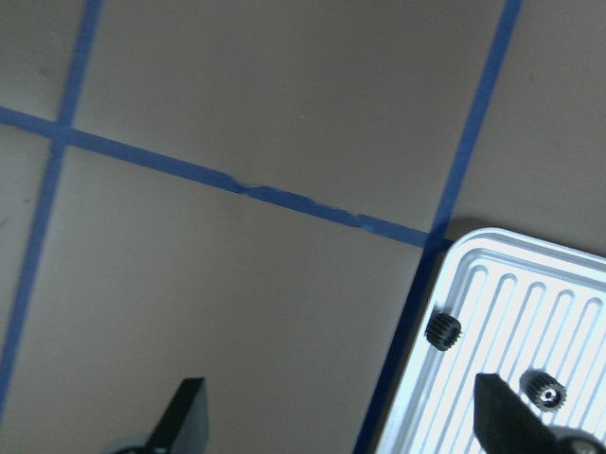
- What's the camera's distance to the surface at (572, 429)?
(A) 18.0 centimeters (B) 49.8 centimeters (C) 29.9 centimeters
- (C) 29.9 centimeters
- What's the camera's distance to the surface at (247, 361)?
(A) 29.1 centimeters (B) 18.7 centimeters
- (A) 29.1 centimeters
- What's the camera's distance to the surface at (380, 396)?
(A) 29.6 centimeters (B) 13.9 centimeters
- (A) 29.6 centimeters
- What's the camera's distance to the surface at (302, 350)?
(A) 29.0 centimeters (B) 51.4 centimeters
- (A) 29.0 centimeters
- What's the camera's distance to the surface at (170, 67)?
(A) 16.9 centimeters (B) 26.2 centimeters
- (B) 26.2 centimeters
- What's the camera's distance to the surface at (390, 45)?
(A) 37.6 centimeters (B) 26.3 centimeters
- (B) 26.3 centimeters
